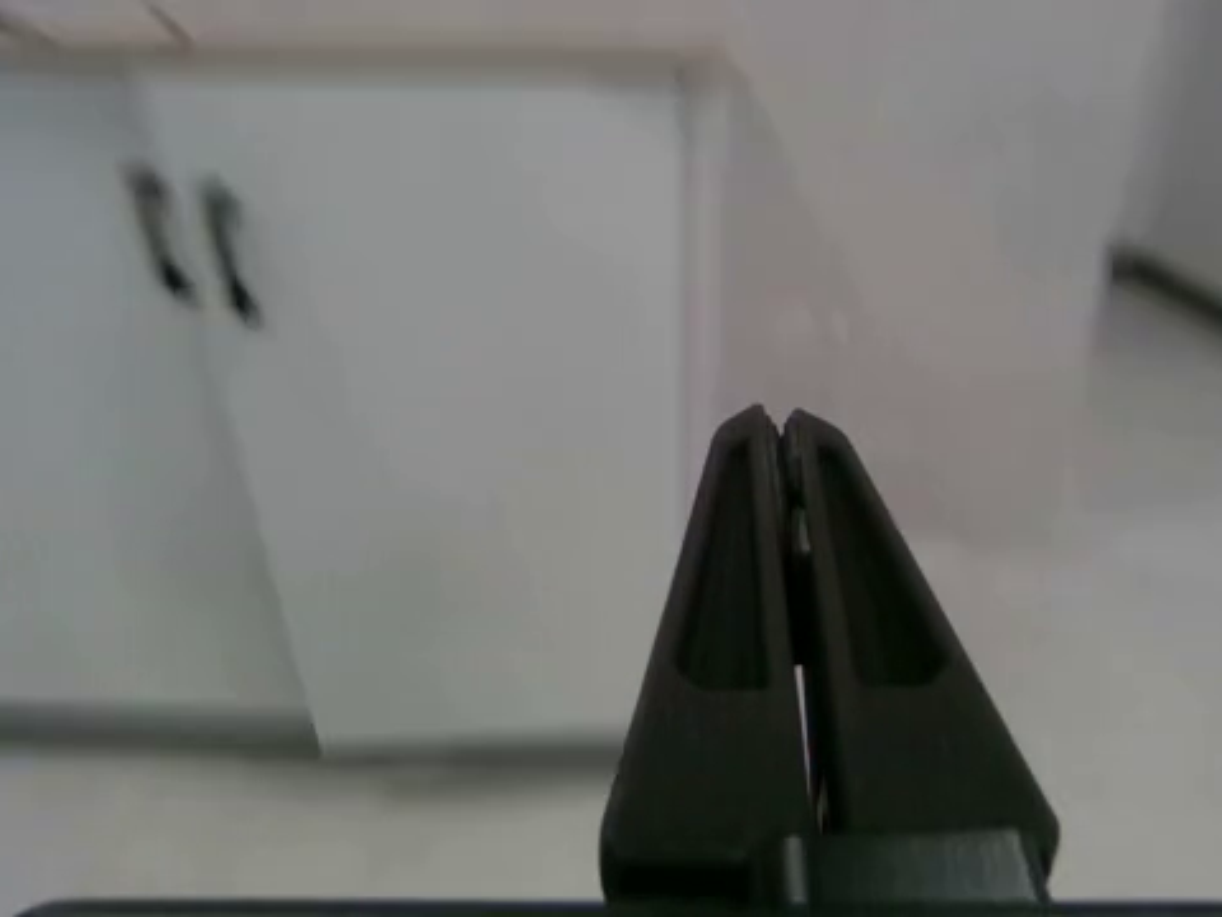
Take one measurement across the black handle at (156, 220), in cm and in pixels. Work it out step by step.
Physical size ≈ 10.7 cm
Edges: (142, 167), (179, 299)
Apparent size = √((179 - 142)² + (299 - 167)²) = 137 px
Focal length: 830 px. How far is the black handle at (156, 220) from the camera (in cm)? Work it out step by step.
Depth = focal length × physical size / apparent size = 830 × 10.7 / 137 = 64.8 cm
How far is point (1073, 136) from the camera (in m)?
1.19
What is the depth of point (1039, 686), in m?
1.10
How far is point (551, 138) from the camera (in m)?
0.64
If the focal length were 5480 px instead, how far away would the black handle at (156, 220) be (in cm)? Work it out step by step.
Depth = focal length × physical size / apparent size = 5480 × 10.7 / 137 = 428.0 cm
